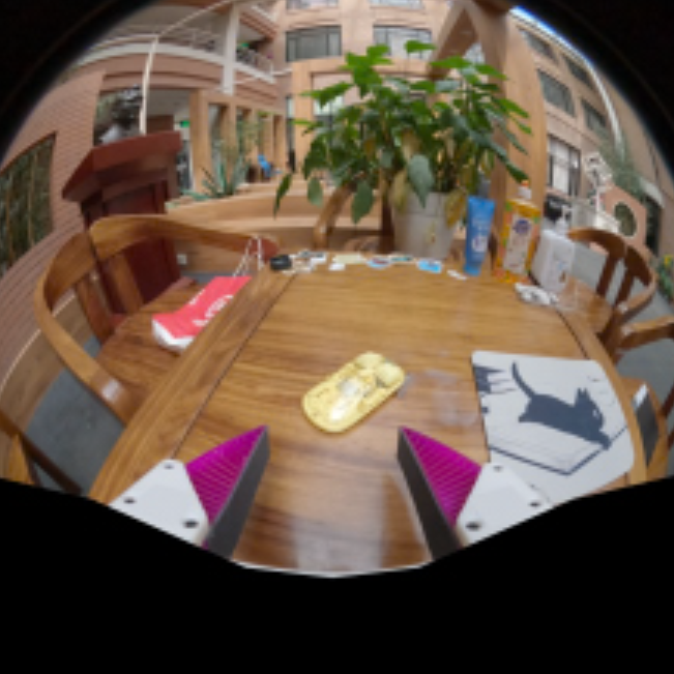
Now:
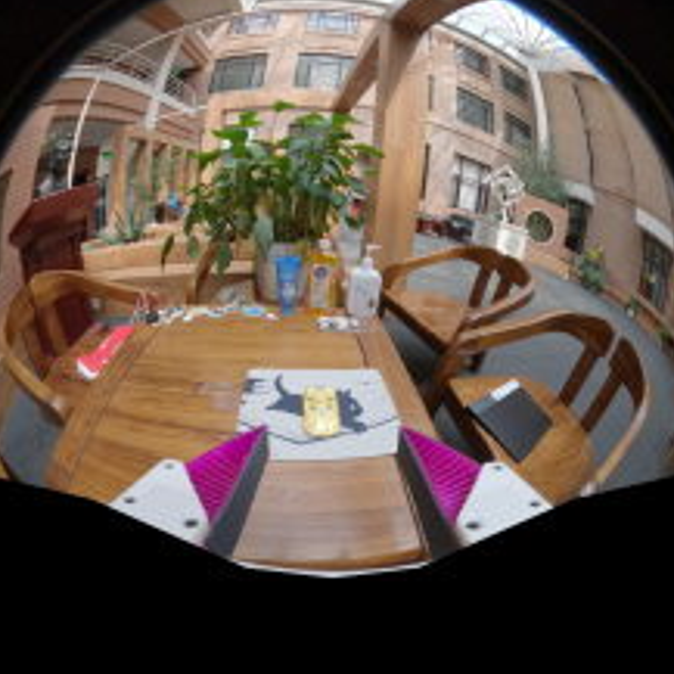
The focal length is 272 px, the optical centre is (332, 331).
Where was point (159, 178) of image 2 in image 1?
[247, 140]
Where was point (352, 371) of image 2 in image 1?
[578, 362]
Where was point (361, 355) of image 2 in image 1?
[575, 341]
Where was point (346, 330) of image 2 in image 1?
[549, 306]
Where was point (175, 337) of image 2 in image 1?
[324, 291]
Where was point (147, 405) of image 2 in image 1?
[301, 412]
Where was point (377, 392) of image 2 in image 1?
[607, 393]
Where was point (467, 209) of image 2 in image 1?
[561, 191]
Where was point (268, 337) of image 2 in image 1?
[468, 303]
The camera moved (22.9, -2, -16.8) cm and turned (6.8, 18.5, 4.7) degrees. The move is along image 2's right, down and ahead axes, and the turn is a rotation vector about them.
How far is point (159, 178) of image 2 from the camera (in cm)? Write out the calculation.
In image 1: (247, 140)
Lens distortion: too large to triangulate
Depth ≈ 460.8 cm
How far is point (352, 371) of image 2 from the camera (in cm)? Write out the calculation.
In image 1: (578, 362)
Lens distortion: too large to triangulate
Depth ≈ 53.6 cm
